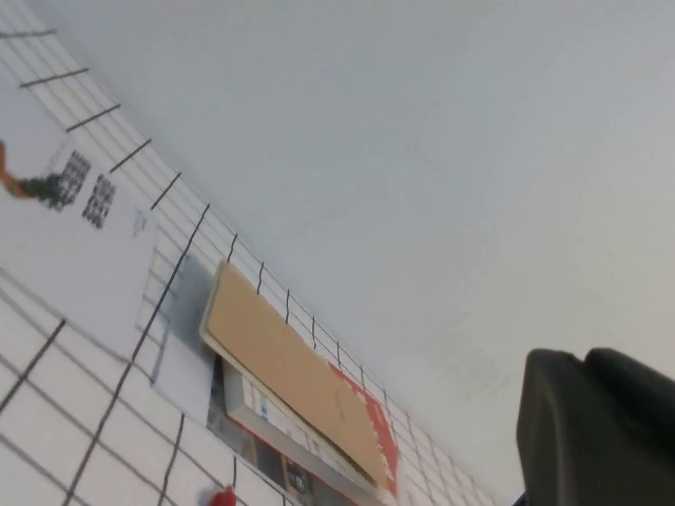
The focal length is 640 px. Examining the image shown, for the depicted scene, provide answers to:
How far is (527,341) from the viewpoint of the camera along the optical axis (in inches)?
34.73

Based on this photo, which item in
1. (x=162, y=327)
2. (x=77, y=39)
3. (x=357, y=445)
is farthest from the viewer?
(x=77, y=39)

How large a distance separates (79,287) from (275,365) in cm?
18.1

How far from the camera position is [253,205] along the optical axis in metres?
0.793

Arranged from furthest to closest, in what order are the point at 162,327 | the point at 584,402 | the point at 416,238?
the point at 416,238 → the point at 162,327 → the point at 584,402

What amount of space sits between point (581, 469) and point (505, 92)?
0.738 meters

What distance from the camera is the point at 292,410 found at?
1.694ft

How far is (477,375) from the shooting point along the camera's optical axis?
898 millimetres

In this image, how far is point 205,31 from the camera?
0.719 meters

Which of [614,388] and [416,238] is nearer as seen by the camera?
[614,388]

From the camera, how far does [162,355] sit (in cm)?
45.8

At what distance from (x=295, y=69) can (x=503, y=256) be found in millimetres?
353

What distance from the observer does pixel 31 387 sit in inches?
13.10

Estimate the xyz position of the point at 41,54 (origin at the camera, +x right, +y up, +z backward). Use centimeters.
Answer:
(-29.3, 20.2, -63.8)

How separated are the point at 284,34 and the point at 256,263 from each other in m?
0.269

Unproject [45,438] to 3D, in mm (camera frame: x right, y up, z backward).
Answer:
(-144, -88, -318)

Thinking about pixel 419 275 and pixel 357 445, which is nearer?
pixel 357 445

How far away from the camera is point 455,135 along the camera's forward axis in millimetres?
772

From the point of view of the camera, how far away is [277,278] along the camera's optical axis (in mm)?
816

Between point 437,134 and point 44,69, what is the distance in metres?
0.428

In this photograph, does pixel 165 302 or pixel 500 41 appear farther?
pixel 500 41

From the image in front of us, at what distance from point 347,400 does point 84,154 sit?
33.3 centimetres

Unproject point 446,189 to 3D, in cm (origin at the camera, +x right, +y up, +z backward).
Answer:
(13.3, 8.7, -79.6)
